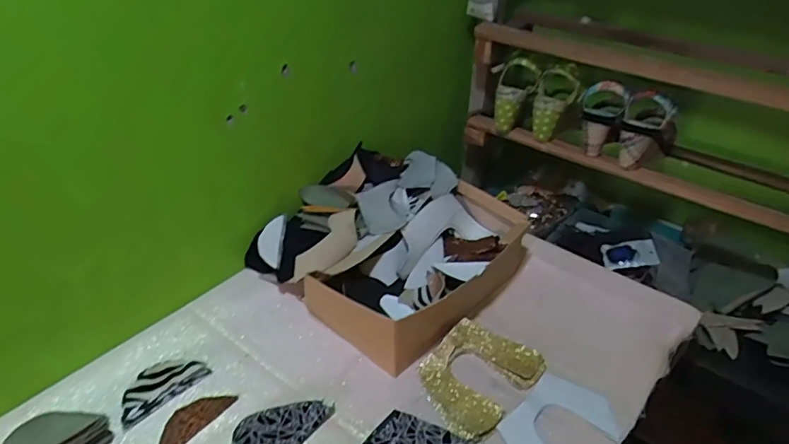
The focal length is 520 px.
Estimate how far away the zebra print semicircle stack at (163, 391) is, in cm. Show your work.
Opposite edges: (120, 421), (205, 363)
Real size ≈ 13.2 cm
Apparent size = √((205 − 120)² + (421 − 363)²) = 103 px
Distance from the camera = focal length × real size ÷ apparent size = 520 × 13.2 ÷ 103 = 66.6 cm
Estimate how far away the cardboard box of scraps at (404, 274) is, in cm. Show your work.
Opposite edges: (309, 185), (479, 311)
Real size ≈ 34.7 cm
Apparent size = √((479 − 309)² + (311 − 185)²) = 212 px
Distance from the camera = focal length × real size ÷ apparent size = 520 × 34.7 ÷ 212 = 85.1 cm
